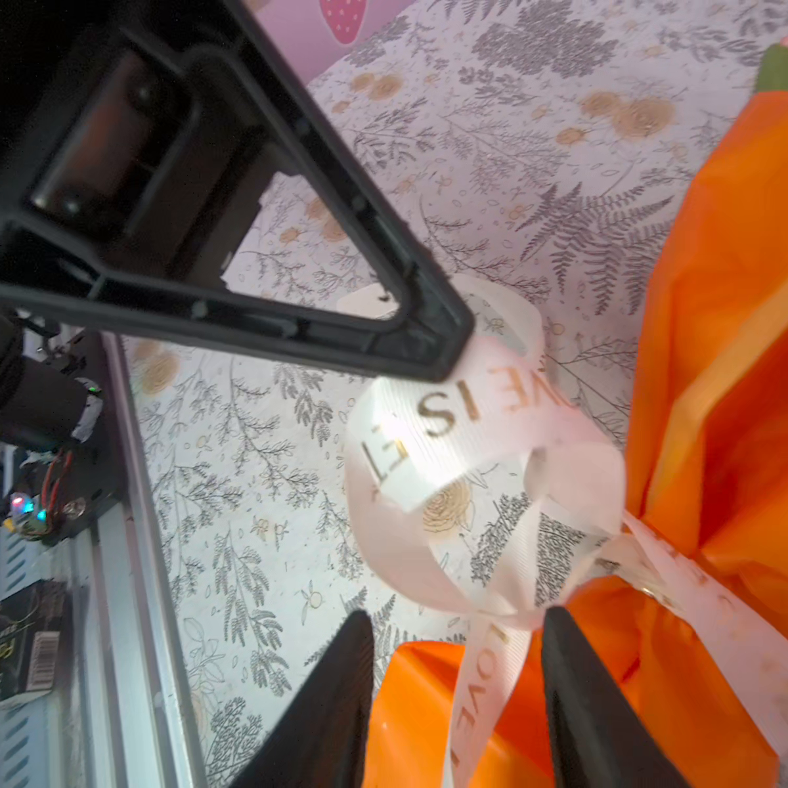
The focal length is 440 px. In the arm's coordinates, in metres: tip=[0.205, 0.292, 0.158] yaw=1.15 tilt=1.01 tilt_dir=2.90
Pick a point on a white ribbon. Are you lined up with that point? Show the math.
White ribbon: pixel (423, 431)
Going straight down, the gripper lands at: (512, 644)
Error right in the image ≈ 0.003 m
Error up in the image ≈ 0.032 m
Image right, in the arm's axes = (cos(yaw), sin(yaw)) = (cos(1.15), sin(1.15)) = (0.408, 0.913)
Image up, in the arm's axes = (-sin(yaw), cos(yaw)) = (-0.913, 0.408)
Move = error right × image right + error up × image up = 0.003 × (0.408, 0.913) + 0.032 × (-0.913, 0.408) = (-0.028, 0.016) m
Goal = tip + move = (0.205, 0.292) + (-0.028, 0.016) = (0.177, 0.308) m
Distance to move = √((-0.028)² + 0.016²) = 0.032 m
Lined up (within 0.02 m)? 0.032 ≥ 0.02, so no
